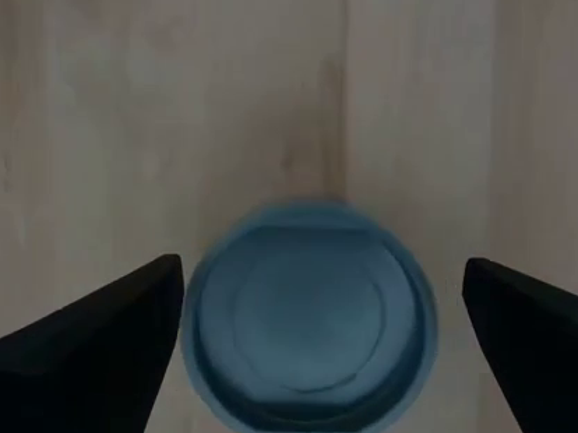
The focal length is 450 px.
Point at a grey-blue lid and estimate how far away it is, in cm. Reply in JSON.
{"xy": [309, 333], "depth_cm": 12.1}
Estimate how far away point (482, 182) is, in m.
0.146
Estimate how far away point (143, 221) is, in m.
0.144
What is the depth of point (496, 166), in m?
0.146
